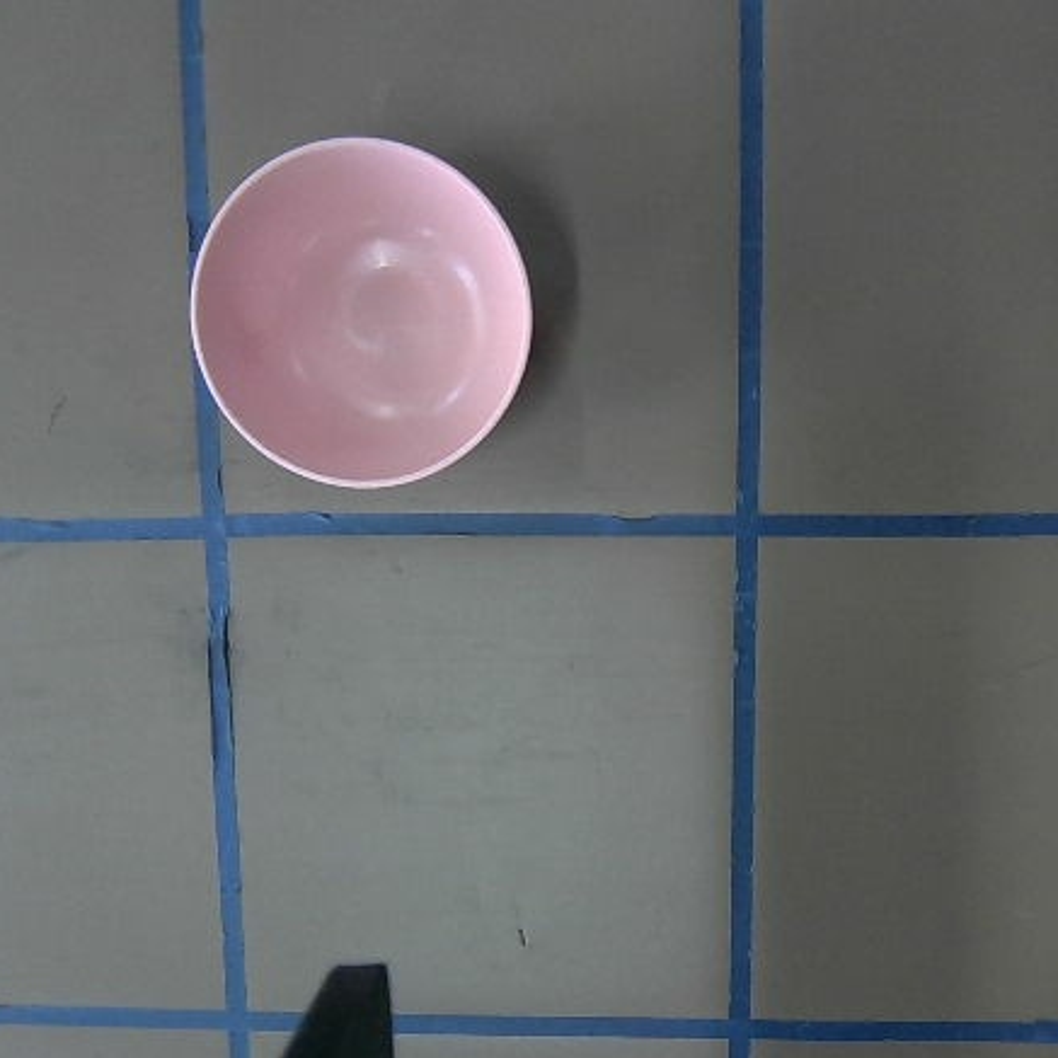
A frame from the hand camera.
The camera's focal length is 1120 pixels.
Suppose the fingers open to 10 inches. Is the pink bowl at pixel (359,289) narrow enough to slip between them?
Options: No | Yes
Yes
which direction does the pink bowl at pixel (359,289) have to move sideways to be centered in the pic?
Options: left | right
right
